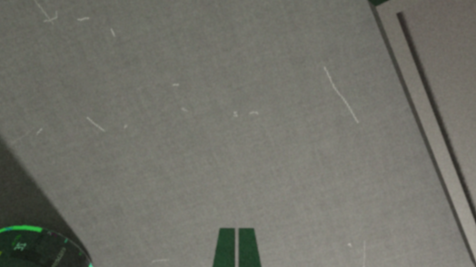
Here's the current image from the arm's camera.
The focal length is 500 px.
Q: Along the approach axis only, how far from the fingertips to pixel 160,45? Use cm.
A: 11
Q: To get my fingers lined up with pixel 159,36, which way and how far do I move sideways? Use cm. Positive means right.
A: -4
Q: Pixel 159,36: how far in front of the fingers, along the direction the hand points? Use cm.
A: 11
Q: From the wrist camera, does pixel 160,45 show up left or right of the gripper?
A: left
